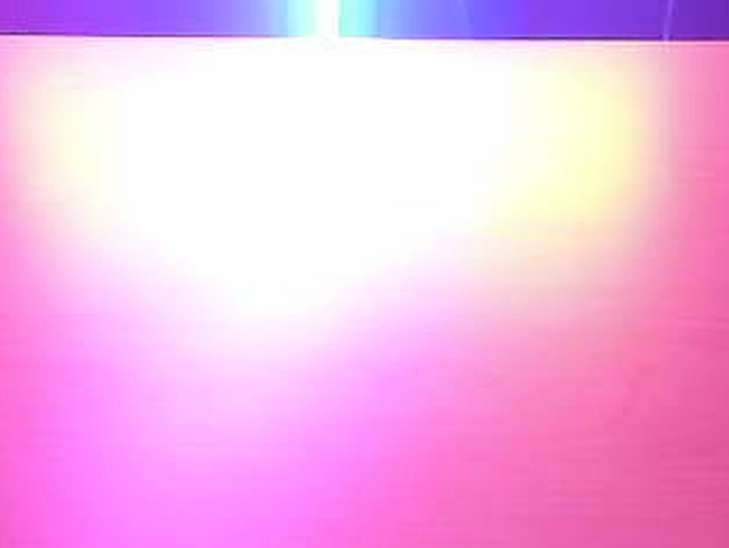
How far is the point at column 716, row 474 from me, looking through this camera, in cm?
33.5
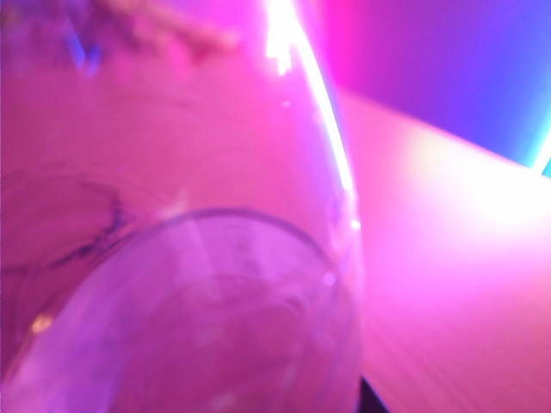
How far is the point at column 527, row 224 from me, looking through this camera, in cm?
40.4
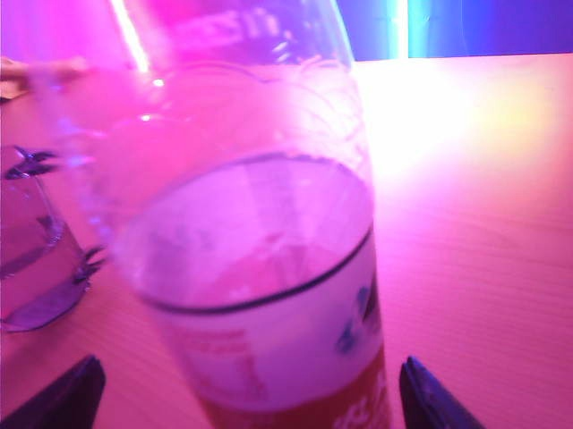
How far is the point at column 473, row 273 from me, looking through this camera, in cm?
24.3
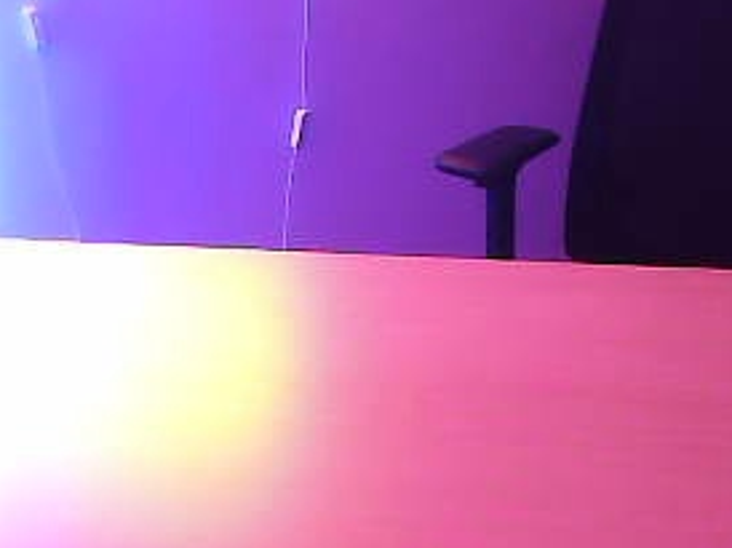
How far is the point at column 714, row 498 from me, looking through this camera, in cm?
49.4
